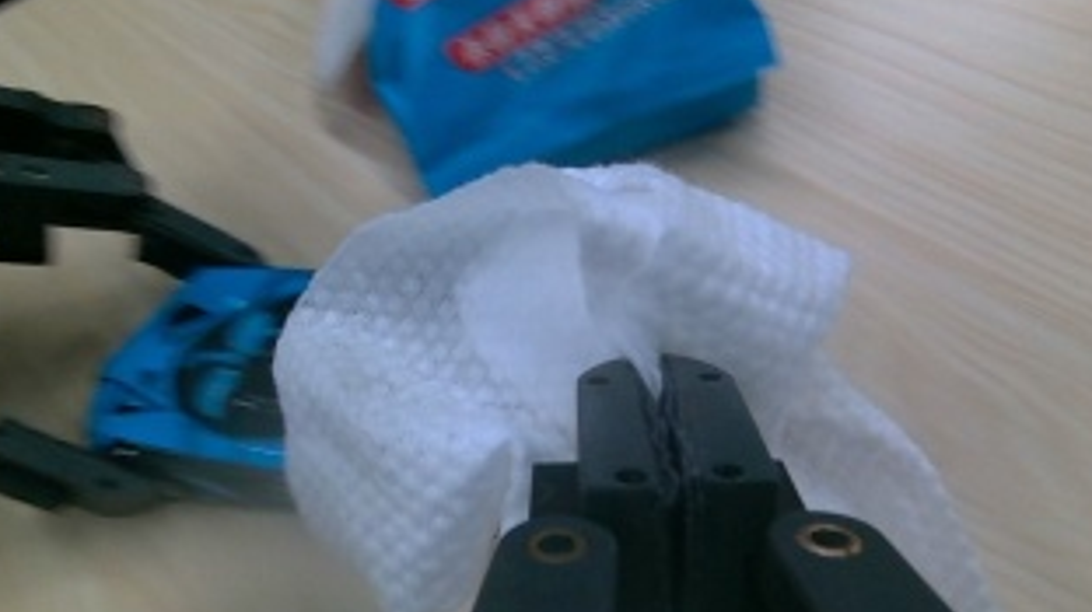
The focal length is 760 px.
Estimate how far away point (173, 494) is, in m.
0.200
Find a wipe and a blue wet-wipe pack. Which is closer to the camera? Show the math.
Wipe: pixel (554, 271), depth ≈ 10.3 cm
Blue wet-wipe pack: pixel (561, 61), depth ≈ 21.9 cm
Compare the depths: 10.3 < 21.9
Closer: wipe
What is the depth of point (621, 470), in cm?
7.1
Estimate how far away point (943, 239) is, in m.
0.213
